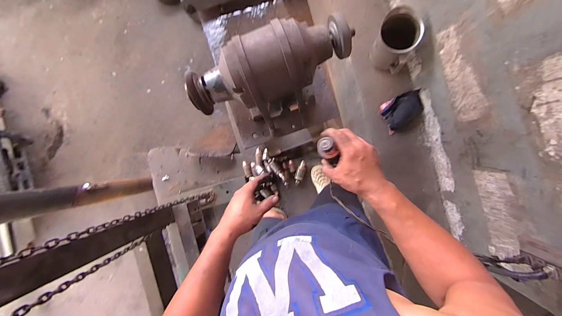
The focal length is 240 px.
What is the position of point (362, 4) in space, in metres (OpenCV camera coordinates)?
(0.325, -0.614, 0.955)

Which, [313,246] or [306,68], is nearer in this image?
[313,246]

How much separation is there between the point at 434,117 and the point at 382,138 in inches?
7.38

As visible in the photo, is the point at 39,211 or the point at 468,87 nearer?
the point at 468,87

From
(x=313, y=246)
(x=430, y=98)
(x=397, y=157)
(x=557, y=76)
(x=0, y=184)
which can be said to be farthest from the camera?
(x=0, y=184)

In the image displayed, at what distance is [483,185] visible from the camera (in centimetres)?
68.7

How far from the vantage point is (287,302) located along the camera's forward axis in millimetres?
306

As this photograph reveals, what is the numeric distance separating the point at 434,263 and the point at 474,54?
21.58 inches

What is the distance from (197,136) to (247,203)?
2.019 m

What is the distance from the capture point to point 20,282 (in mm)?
448

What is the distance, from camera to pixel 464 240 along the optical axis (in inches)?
33.05

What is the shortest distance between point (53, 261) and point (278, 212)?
1.024 meters

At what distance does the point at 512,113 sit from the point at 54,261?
106.2 centimetres

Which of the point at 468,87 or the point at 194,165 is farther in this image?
the point at 194,165

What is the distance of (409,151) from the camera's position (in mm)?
947

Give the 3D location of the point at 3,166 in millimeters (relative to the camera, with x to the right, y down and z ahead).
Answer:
(-2242, 65, 1922)

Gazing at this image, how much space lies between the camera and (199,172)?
1.554 meters

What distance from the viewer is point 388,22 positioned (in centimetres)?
74.2

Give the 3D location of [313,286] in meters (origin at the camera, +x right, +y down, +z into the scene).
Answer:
(0.041, 0.163, 0.303)

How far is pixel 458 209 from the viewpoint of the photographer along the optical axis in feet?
2.770

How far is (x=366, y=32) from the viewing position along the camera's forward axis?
0.959m

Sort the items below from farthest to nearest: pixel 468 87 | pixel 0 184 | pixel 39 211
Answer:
pixel 0 184, pixel 39 211, pixel 468 87

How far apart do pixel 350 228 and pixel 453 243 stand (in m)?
0.214
